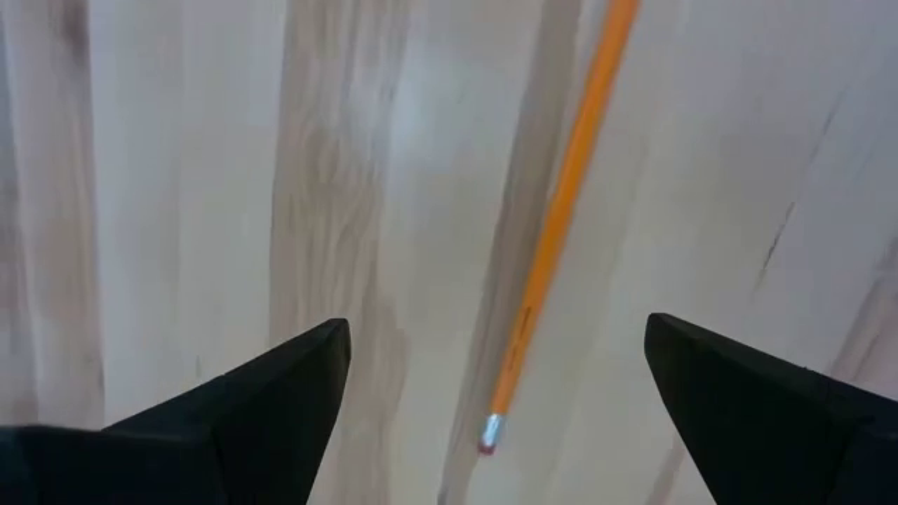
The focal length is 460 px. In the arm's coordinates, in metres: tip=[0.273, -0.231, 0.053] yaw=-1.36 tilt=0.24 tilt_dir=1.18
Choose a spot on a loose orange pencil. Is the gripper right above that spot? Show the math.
Loose orange pencil: at (554, 226)
Spot straight below the gripper: (513, 275)
Offset right in the image ≈ 0.013 m
Offset up in the image ≈ 0.019 m
Image right, in the arm's axes = (cos(yaw), sin(yaw)) = (cos(-1.36), sin(-1.36)) = (0.209, -0.978)
Image up, in the arm's axes = (-sin(yaw), cos(yaw)) = (0.978, 0.209)
Move = offset right × image right + offset up × image up = 0.013 × (0.209, -0.978) + 0.019 × (0.978, 0.209) = (0.021, -0.009) m
Goal = tip + move = (0.273, -0.231) + (0.021, -0.009) = (0.294, -0.240) m
Distance to move = √(0.021² + (-0.009)²) = 0.023 m
Lined up (within 0.02 m)? 0.023 ≥ 0.02, so no
